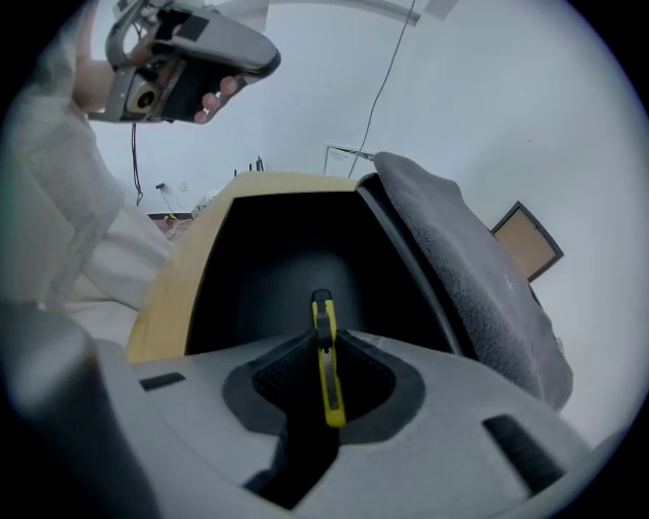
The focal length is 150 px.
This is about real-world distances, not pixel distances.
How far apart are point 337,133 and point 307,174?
2.031 feet

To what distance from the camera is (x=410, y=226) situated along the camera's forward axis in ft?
0.303

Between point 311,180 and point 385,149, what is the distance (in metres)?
0.730

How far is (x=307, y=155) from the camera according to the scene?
0.782 m

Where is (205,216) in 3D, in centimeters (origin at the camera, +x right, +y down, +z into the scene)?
(-16.3, -5.4, 17.3)

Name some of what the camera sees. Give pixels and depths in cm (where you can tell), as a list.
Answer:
- grey padded lid (466,274): 6.3 cm
- open black box (253,274)
- slim yellow utility knife (328,381)

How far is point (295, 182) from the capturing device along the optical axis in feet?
0.870

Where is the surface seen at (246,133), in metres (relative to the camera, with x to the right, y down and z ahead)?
(-0.435, -0.682, 0.659)

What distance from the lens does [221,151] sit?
2.355 ft

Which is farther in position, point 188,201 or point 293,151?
point 188,201

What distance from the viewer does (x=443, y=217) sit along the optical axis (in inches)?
3.62

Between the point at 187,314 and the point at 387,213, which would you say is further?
the point at 387,213

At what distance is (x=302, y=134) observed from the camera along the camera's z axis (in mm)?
689

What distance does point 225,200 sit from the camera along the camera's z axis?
0.210m

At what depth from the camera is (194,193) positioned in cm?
94.8

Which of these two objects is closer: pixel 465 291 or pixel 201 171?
pixel 465 291

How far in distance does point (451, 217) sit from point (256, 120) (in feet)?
3.224

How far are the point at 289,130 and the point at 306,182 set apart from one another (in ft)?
2.263
